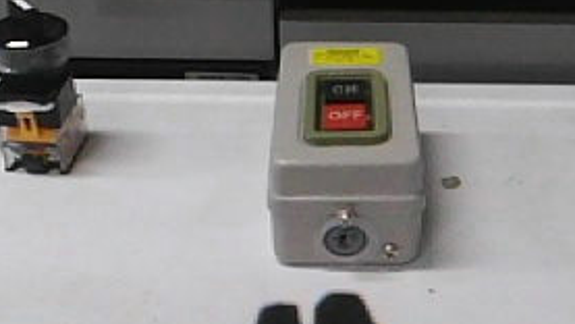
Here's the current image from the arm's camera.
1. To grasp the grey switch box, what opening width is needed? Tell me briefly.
Best guess: 5.5 centimeters.
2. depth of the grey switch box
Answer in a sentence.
It's roughly 37.0 centimeters from the lens.
